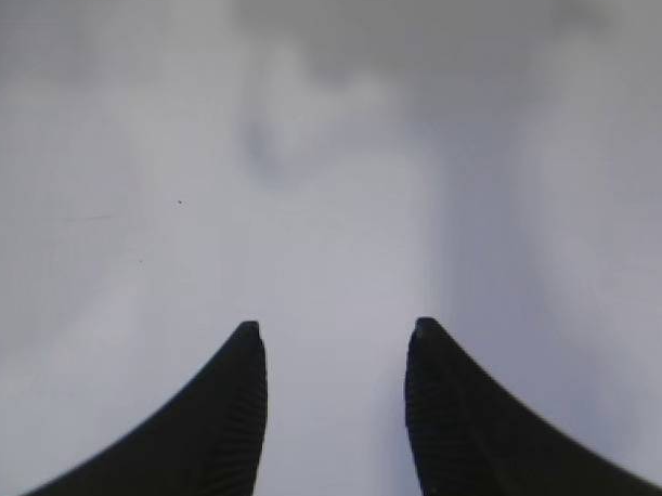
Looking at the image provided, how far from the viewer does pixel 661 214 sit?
27.6 cm

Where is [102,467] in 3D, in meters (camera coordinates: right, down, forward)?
(-0.029, 0.028, 0.069)

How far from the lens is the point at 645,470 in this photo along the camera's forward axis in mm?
312

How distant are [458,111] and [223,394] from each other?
0.23 m

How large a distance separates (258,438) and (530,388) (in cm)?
23.8

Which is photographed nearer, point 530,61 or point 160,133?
point 530,61

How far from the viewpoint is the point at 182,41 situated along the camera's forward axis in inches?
11.05

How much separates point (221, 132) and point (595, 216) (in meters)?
0.20

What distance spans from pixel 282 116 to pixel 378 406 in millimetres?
178

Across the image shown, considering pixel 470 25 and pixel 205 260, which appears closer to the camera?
pixel 470 25

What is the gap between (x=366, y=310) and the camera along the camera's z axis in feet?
1.00

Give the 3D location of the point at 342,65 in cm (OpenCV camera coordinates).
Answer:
(0.6, -9.6, 27.5)

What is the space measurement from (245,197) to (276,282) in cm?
5.2

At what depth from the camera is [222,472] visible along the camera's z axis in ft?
0.27

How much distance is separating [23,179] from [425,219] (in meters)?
0.23

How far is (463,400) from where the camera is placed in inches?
3.33

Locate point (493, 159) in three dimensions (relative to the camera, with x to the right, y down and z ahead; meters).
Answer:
(0.086, -0.047, 0.278)

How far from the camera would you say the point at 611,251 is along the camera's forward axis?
28.3 cm

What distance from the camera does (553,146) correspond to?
0.27 meters

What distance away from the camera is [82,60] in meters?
0.29

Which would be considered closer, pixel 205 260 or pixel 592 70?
pixel 592 70
